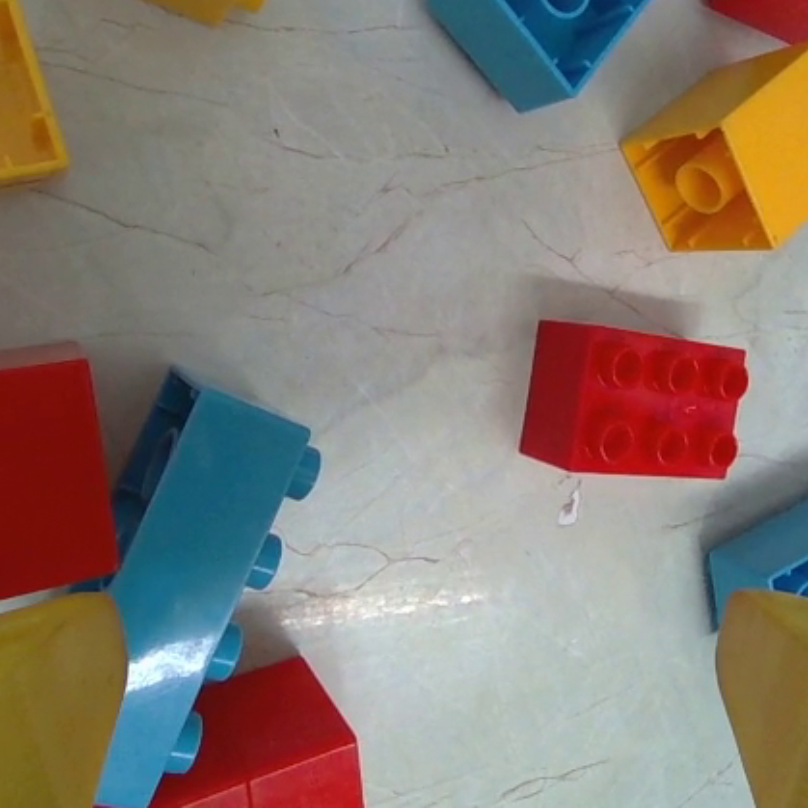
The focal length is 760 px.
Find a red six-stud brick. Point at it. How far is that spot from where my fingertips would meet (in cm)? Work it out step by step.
Where the fingertips would meet: at (419, 634), depth ≈ 9.3 cm
Red six-stud brick: at (633, 400), depth ≈ 16.6 cm
Ahead = object depth - fingertip depth = 16.6 - 9.3 = 7.3 cm
Right of the fingertips ≈ 4.7 cm
Down from the fingertips ≈ -2.4 cm
Straight-line distance = sqrt(ahead^2 + right^2 + down^2) = sqrt(7.3^2 + 4.7^2 + (-2.4)^2) = 9.0 cm
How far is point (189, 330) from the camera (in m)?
0.142
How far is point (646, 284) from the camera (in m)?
0.189
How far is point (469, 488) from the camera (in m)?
0.172
